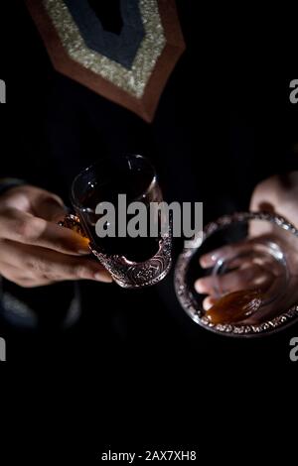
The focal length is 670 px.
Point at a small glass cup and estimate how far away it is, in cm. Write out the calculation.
Position in the image: (122, 246)
Edges: (103, 159), (144, 286)
Apparent size = √((144 - 103)² + (286 - 159)²) = 133 px
Real size ≈ 9.3 cm
Depth = focal length · real size / apparent size = 670 · 9.3 / 133 = 46.8 cm
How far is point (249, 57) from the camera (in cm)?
51.1
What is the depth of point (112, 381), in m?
0.59
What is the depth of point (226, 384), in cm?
57.1
